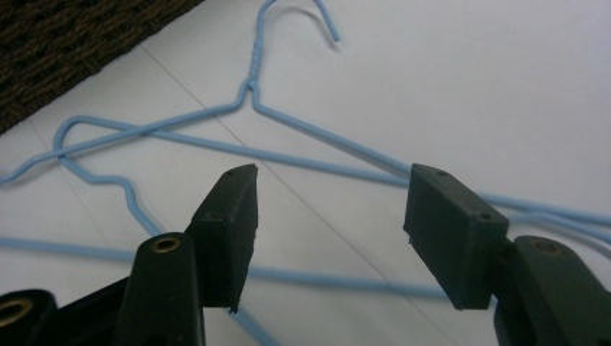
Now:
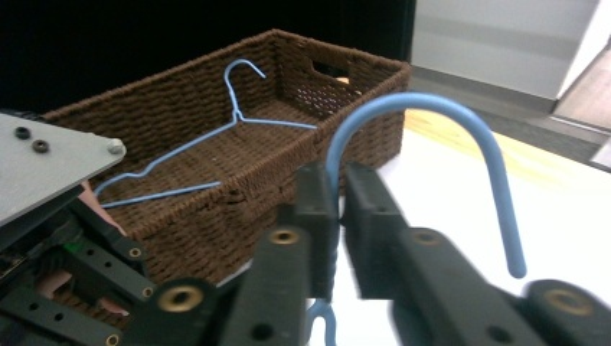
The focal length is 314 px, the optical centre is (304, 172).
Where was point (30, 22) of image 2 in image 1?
out of view
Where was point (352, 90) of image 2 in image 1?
out of view
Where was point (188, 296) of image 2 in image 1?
on the gripper
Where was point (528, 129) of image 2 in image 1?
out of view
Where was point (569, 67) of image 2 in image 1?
out of view
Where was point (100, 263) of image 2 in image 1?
moved
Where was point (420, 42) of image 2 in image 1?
out of view
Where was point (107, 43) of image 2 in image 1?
out of view
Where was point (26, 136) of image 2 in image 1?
moved
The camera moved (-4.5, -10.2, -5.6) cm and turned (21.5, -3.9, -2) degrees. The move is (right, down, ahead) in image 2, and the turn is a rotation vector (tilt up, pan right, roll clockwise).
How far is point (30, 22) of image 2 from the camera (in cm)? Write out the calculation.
Match in image 1: out of view, so can't triangulate
Estimated depth ≈ 64.0 cm
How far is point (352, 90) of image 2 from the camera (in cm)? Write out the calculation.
Match in image 1: out of view, so can't triangulate
Estimated depth ≈ 42.7 cm
